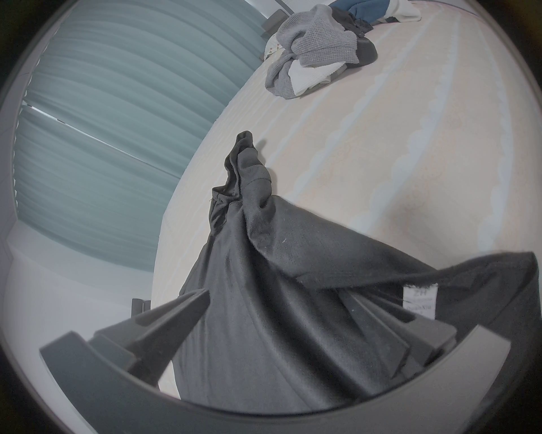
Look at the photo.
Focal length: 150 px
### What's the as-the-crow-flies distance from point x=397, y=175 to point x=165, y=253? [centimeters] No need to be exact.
Approximately 78 cm.

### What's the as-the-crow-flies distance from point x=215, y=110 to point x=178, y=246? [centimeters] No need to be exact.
Approximately 121 cm.

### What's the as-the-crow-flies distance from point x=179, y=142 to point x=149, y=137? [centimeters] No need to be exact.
Approximately 27 cm.

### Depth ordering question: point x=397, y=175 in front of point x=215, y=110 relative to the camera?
Yes.

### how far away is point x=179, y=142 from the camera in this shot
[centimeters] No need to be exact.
Approximately 107 cm.

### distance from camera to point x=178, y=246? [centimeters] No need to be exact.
Approximately 40 cm.

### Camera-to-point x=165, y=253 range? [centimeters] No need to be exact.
Approximately 57 cm.

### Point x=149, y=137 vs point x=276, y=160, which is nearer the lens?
Point x=276, y=160.

